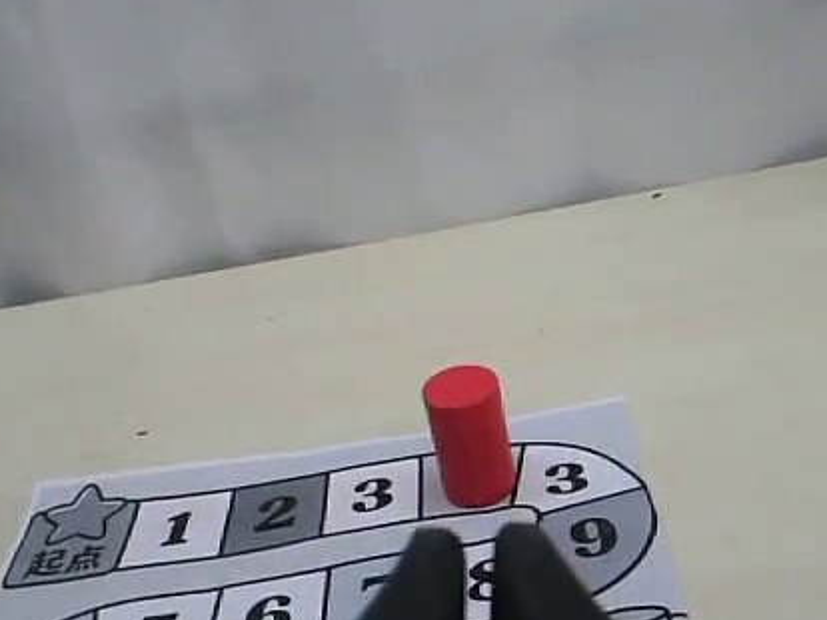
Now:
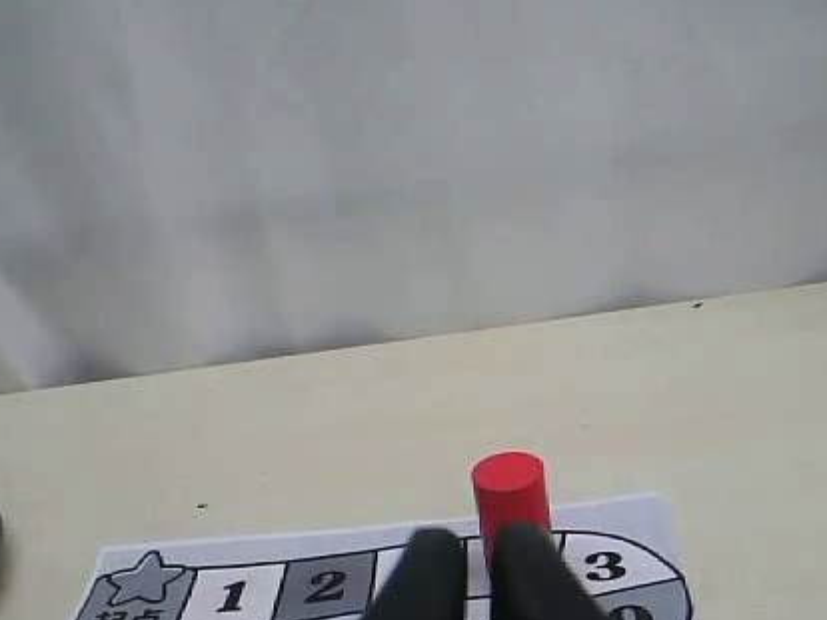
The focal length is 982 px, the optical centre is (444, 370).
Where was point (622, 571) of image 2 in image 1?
[583, 482]
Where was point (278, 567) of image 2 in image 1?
[225, 495]
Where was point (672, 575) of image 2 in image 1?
[635, 484]
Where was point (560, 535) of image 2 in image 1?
[518, 447]
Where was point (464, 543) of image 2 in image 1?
[420, 463]
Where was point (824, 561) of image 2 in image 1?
[791, 461]
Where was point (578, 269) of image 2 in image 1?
[530, 162]
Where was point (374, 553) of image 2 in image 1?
[326, 475]
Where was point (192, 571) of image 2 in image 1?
[134, 503]
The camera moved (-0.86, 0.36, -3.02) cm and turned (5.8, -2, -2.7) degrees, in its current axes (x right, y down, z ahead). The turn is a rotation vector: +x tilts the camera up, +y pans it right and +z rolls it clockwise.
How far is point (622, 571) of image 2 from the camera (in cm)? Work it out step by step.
Match in image 1: (583, 482)
Lens distortion: small
With the camera's turn undone = (583, 482) rotated by (-5.8, 2, 2.7) degrees = (613, 593)
Disparity in y = 593 - 571 = 22 px
Pixels from centre = 593 - 370 = 223 px
Depth = (focal length * move down - pixels from centre * move ahead) / disparity = (982 * 0.36 - 223 * (-3.02)) / 22 = (353.52 - (-673.46)) / 22 = 1026.98 / 22 = 46.7 cm
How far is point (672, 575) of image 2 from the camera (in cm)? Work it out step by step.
Match in image 1: (635, 484)
Lens distortion: small
With the camera's turn undone = (635, 484) rotated by (-5.8, 2, 2.7) degrees = (666, 598)
Disparity in y = 598 - 575 = 23 px
Pixels from centre = 598 - 370 = 228 px
Depth = (focal length * move down - pixels from centre * move ahead) / disparity = (982 * 0.36 - 228 * (-3.02)) / 23 = (353.52 - (-688.56)) / 23 = 1042.08 / 23 = 45.3 cm
